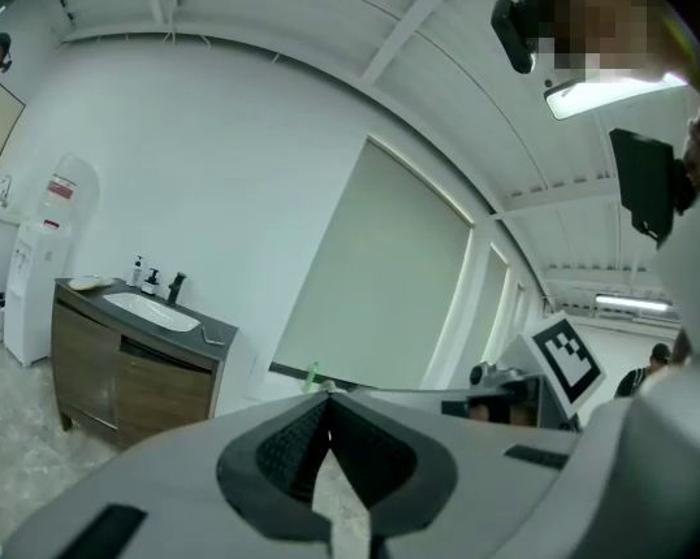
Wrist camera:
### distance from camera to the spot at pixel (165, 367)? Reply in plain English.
The spot at pixel (165, 367) has a depth from the camera of 48.0 cm.

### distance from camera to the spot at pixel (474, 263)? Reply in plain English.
The spot at pixel (474, 263) has a depth from the camera of 210.6 cm.

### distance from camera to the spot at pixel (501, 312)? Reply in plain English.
The spot at pixel (501, 312) has a depth from the camera of 249.5 cm.

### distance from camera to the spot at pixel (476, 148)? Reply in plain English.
The spot at pixel (476, 148) has a depth from the camera of 164.0 cm.

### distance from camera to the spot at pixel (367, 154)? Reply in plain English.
The spot at pixel (367, 154) has a depth from the camera of 160.5 cm.

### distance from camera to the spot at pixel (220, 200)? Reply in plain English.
The spot at pixel (220, 200) has a depth from the camera of 99.2 cm.

